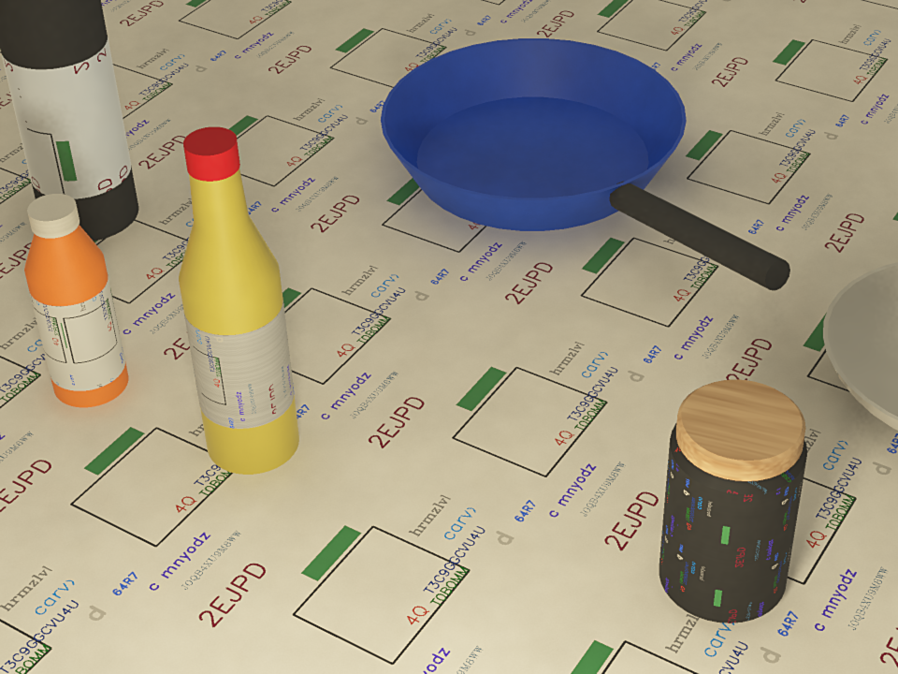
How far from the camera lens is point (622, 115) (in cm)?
131.7

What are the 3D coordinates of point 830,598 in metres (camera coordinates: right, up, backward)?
(0.221, -0.151, -0.921)

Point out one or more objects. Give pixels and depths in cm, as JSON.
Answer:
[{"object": "bottle", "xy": [235, 316], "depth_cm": 93.1}, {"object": "pan", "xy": [552, 143], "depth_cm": 129.3}]

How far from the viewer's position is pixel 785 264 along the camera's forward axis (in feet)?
3.448

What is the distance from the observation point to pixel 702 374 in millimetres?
1075

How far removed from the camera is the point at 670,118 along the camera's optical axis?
1.263m

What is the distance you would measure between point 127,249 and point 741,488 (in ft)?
1.837

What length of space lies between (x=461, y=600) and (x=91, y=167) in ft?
1.510

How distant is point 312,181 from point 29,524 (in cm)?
40.1

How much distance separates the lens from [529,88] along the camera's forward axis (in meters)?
1.348

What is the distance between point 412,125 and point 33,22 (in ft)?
1.076

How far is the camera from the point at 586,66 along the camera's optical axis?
1.335 m

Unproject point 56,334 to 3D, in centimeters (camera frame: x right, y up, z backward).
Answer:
(-25.3, 0.2, -102.7)

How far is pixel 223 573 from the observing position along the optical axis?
0.949 meters

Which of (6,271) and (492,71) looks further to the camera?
(492,71)

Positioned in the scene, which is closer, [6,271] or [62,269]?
[62,269]

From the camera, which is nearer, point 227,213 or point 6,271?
point 227,213

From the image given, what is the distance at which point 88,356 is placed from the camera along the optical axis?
103.9 centimetres
